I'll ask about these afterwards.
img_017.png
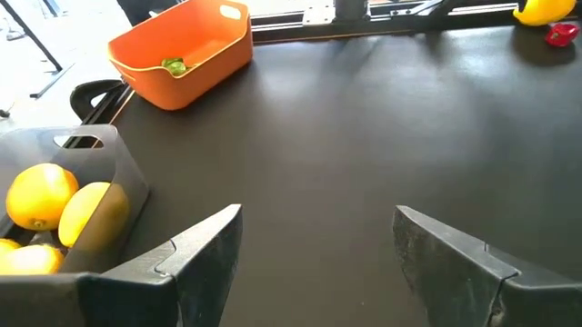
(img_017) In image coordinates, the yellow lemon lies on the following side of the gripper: left.
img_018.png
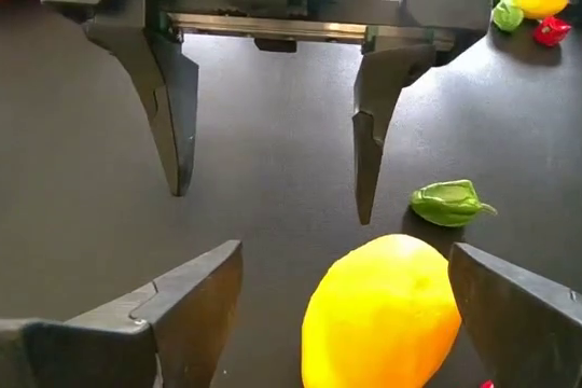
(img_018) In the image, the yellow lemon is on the right.
